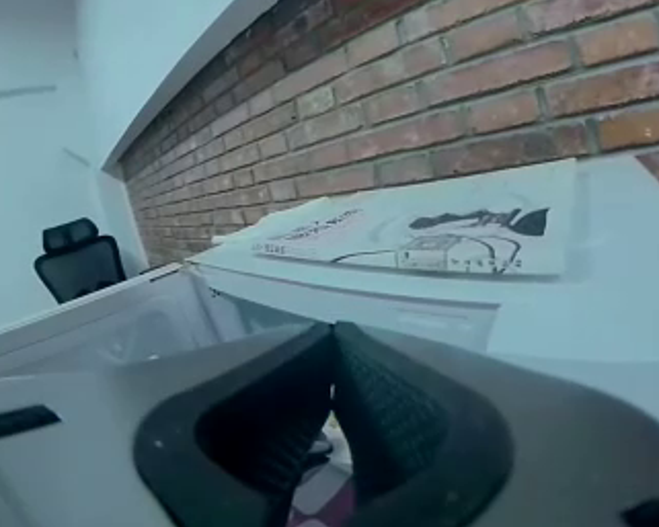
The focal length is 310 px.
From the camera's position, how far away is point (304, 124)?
0.64 metres

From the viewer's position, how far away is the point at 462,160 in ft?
1.47

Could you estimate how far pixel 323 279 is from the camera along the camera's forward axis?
0.20 m

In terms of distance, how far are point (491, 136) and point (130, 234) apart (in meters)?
2.49

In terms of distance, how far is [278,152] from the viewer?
2.430ft

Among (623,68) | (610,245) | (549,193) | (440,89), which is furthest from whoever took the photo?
(440,89)

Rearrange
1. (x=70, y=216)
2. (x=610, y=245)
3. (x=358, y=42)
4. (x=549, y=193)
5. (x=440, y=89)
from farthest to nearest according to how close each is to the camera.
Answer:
1. (x=70, y=216)
2. (x=358, y=42)
3. (x=440, y=89)
4. (x=549, y=193)
5. (x=610, y=245)

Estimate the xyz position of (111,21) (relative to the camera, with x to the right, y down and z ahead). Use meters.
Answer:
(-1.020, -1.008, 0.954)

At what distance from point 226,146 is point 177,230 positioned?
2.518 ft

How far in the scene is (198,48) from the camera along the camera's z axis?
60.8 cm

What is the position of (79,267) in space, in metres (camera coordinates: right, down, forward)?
(-1.508, 0.109, 1.653)

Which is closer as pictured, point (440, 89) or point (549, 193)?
point (549, 193)

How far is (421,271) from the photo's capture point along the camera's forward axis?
156 mm

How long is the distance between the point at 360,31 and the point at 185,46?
1.522ft

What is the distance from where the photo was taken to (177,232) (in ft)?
4.89

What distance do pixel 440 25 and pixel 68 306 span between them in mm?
611

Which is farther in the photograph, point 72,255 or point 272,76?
point 72,255

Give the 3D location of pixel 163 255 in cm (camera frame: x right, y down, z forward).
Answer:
(-102.7, -1.3, 184.3)

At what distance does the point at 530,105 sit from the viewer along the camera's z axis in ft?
1.13

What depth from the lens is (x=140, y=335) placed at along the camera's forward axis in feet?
1.07

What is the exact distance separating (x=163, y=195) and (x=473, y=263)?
5.429 feet

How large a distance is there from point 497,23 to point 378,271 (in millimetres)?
414

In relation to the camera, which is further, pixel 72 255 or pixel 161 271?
pixel 72 255
